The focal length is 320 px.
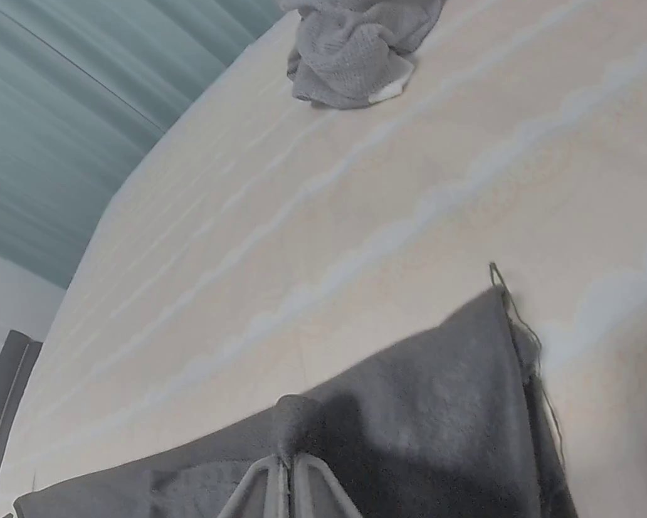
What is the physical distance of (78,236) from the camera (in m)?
1.710

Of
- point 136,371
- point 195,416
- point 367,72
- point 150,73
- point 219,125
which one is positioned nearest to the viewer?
point 195,416

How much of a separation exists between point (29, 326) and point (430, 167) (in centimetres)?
260.4

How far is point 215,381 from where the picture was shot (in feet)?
0.553

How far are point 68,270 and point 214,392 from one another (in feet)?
8.012

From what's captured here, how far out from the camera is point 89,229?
169.3cm

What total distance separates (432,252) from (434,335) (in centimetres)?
4.3

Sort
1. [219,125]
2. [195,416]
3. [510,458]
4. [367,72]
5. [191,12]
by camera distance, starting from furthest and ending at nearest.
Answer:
[191,12] > [219,125] > [367,72] > [195,416] > [510,458]

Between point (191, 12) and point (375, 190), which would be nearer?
point (375, 190)

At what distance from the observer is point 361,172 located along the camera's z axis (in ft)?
0.621

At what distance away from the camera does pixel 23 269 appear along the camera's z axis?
5.840 feet

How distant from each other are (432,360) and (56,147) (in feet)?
6.335

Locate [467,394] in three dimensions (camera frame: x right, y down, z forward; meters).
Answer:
(0.041, 0.036, 0.082)

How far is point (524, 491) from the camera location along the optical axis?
2.57 inches

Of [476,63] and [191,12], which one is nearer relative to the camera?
[476,63]

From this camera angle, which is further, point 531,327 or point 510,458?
point 531,327

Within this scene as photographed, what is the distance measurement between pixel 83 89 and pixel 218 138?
1.297m

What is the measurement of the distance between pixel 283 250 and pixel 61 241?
7.327 feet

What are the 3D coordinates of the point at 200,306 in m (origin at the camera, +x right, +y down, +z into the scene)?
(-0.090, 0.034, 0.224)

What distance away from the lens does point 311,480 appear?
7.1cm

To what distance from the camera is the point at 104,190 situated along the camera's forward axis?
5.039 ft

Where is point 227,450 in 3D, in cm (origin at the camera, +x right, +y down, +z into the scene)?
(-4.2, 8.7, 12.9)

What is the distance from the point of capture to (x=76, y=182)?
145.9 centimetres
